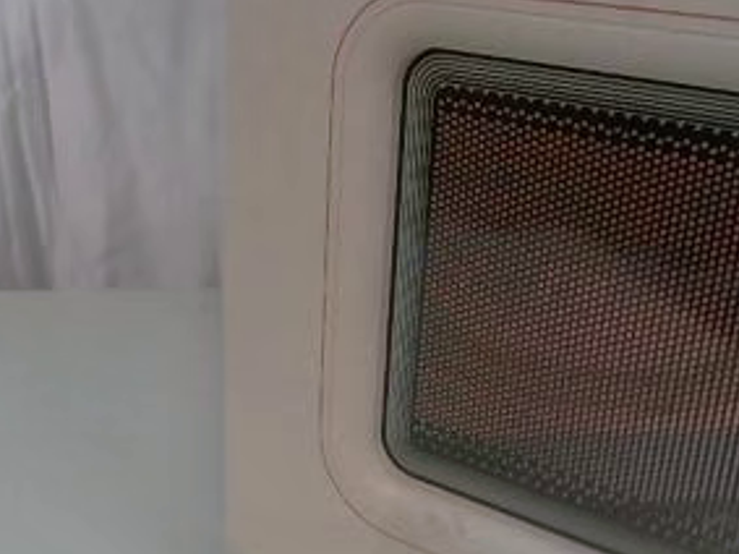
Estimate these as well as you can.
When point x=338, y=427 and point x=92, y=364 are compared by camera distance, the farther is point x=92, y=364.
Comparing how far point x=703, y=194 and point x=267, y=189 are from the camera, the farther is point x=267, y=189.
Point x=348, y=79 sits 27.7 cm from the camera.
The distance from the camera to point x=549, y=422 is 27.9 cm.
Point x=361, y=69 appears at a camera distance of 27.5 cm.
